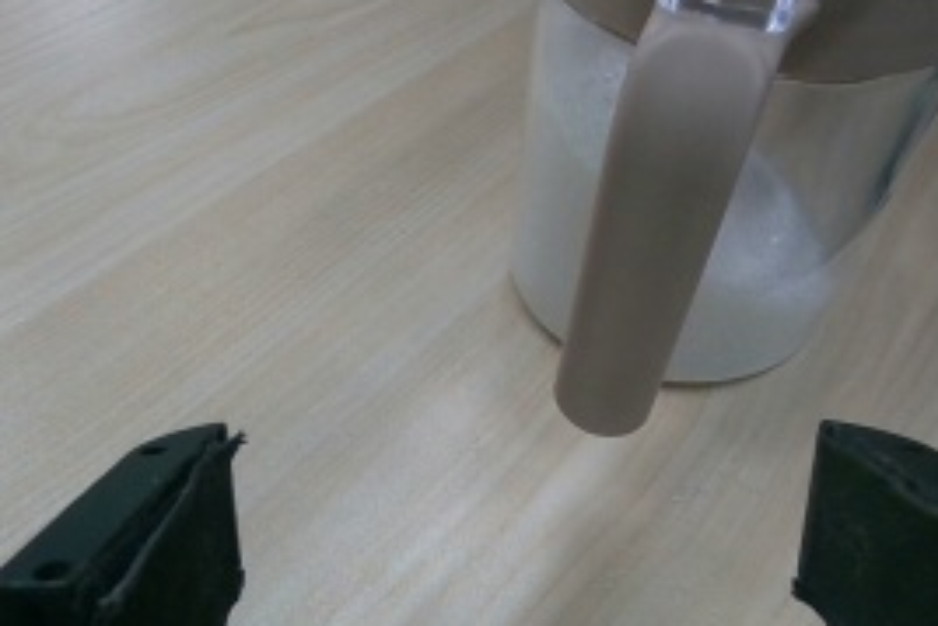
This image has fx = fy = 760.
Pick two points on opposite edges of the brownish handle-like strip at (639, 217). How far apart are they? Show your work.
Actual size ≈ 1.7 cm
Edges: (597, 202), (712, 243)
Size in pixels = √((712 - 597)² + (243 - 202)²) = 122 px
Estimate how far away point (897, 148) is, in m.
0.14
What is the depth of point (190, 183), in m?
0.22
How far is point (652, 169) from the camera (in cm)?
10.2
